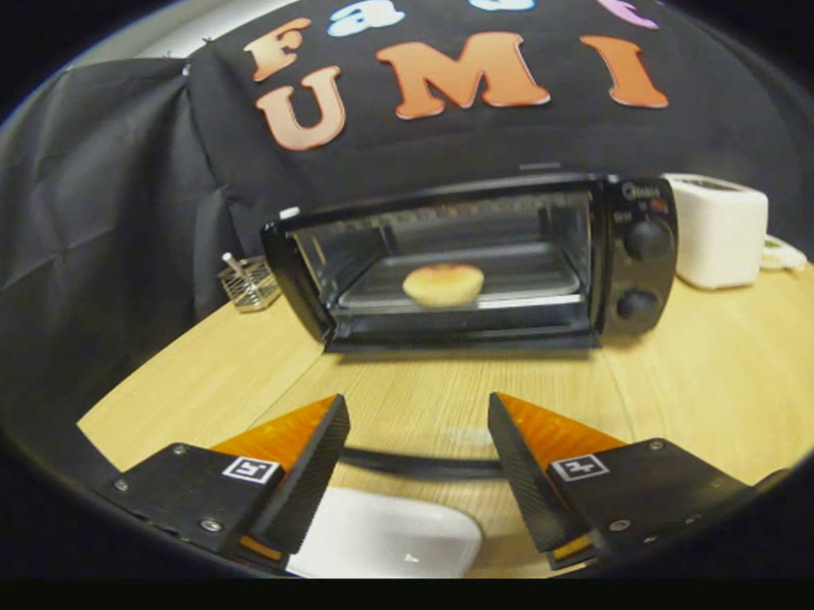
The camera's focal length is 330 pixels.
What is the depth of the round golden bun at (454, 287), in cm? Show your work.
Actual size ≈ 7.0 cm
Edges: (402, 287), (483, 287)
Size in the image = 483 - 402 = 81 px
Distance from the camera = focal length * actual size / size in the image = 330 * 7.0 / 81 = 28.5 cm
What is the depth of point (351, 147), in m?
0.762
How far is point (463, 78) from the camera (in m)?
0.593
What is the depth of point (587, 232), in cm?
22.5
